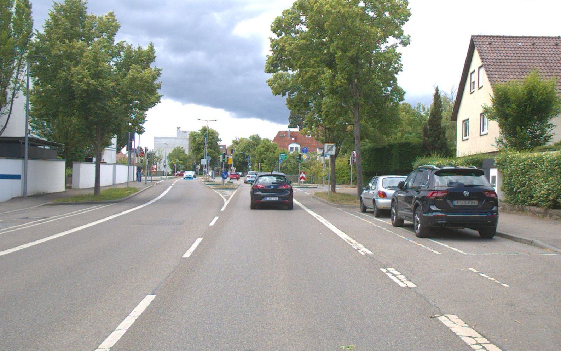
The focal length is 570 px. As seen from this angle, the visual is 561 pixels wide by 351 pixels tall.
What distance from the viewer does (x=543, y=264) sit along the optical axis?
961 cm

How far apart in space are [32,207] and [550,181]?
18.9m

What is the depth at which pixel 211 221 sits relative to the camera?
58.3 ft

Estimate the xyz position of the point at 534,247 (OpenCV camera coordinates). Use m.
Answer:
(5.37, 1.44, 11.94)

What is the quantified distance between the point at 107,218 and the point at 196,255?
9.68 m

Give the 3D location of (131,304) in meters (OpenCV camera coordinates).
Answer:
(-1.74, 1.44, 6.73)

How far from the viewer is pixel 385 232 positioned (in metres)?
14.6

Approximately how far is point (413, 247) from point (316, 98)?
74.1 feet

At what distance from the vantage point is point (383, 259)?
10134 millimetres

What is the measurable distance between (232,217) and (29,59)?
12670mm

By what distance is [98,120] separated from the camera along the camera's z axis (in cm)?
2621

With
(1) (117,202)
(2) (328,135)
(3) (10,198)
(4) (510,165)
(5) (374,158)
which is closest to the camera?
(4) (510,165)

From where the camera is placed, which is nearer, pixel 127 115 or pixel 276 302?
pixel 276 302

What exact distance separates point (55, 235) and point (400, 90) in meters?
16.6

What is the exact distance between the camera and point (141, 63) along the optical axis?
96.6 feet

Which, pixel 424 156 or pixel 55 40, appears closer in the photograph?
pixel 55 40

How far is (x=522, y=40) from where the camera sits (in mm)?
35799

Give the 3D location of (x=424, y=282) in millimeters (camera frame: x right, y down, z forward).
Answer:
(2055, 1449, 8128)

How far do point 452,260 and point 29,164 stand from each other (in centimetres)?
2217

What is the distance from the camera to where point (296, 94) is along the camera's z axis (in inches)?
1289

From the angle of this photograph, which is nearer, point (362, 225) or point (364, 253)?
point (364, 253)

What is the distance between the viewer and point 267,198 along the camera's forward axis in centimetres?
2207

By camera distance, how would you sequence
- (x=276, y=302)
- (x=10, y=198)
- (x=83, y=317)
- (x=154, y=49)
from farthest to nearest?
(x=154, y=49)
(x=10, y=198)
(x=276, y=302)
(x=83, y=317)
